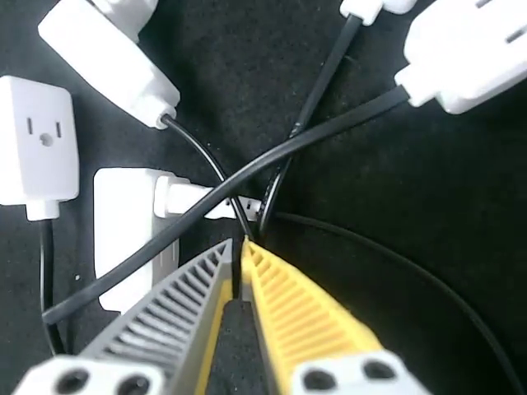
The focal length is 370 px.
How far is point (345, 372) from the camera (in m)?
0.070
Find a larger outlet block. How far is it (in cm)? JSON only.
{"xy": [464, 48], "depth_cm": 9.5}
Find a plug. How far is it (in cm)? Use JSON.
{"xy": [182, 197], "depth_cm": 12.5}
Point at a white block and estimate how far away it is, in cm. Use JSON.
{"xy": [124, 239], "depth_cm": 12.0}
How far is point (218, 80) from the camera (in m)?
0.143
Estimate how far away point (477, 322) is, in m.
0.116
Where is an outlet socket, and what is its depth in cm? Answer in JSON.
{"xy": [36, 144], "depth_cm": 14.6}
